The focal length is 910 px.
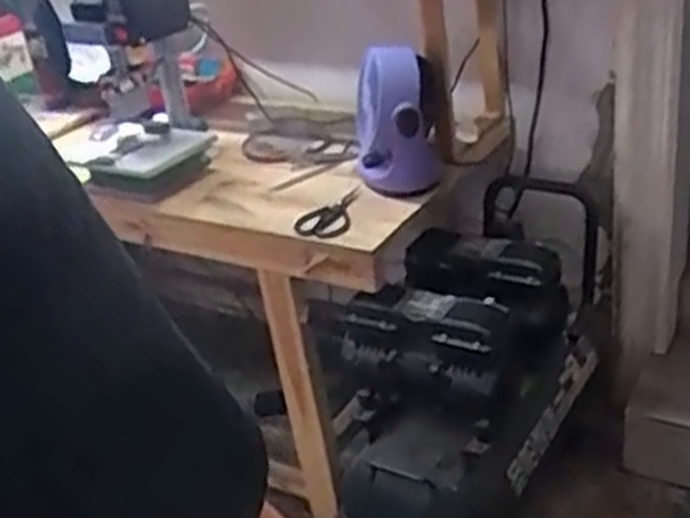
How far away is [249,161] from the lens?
1.827 m

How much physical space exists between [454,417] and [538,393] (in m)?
0.241

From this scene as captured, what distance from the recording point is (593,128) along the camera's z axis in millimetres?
1787

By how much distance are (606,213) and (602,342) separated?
1.047 ft

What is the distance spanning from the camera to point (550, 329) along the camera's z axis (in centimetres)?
160.6

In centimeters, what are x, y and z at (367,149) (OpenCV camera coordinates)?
(4.2, -20.4, 169.2)

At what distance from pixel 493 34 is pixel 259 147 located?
528 millimetres

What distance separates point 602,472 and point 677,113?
77.8cm

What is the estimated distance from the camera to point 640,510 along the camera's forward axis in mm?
1881

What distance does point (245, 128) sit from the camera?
6.669 ft

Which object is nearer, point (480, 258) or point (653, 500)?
point (480, 258)

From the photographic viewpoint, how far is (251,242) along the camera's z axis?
5.259 feet

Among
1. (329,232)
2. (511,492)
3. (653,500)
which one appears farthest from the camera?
(653,500)

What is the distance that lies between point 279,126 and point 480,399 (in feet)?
2.611

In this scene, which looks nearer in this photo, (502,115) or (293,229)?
(293,229)

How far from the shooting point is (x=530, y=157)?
6.326ft

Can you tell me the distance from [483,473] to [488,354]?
38.9 cm

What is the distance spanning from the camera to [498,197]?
6.266 ft

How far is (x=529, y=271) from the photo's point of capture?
1.562 m

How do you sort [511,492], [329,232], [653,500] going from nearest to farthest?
[329,232], [511,492], [653,500]

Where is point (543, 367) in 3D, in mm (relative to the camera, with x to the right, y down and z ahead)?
(359, 196, 1633)

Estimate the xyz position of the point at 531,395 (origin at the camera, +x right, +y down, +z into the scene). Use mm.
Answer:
(343, 250, 1662)

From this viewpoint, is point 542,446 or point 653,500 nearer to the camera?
point 542,446
